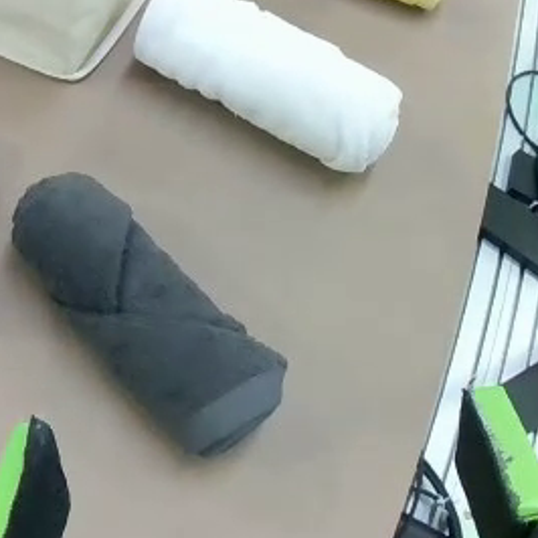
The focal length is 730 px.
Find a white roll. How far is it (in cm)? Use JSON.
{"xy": [209, 41], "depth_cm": 54.1}
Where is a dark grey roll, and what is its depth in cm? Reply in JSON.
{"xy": [187, 356], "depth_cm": 42.7}
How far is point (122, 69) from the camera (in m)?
0.596
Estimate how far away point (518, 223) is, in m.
0.758
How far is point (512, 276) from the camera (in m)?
0.745
